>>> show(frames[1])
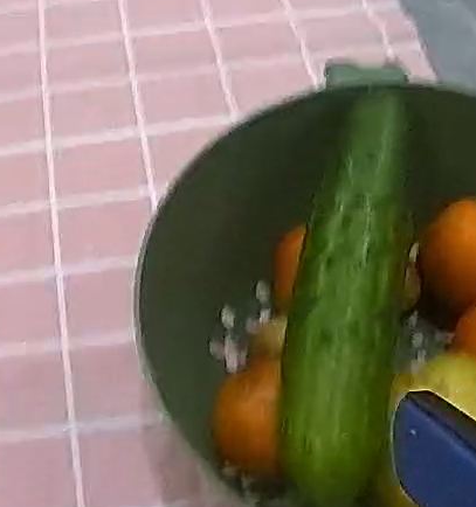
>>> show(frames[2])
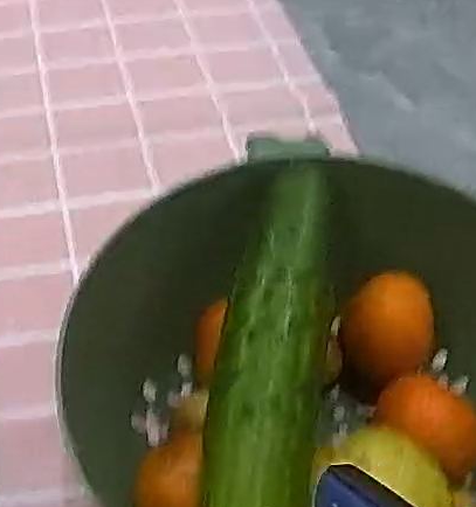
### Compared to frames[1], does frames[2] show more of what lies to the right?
yes

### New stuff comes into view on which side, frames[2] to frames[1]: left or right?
left

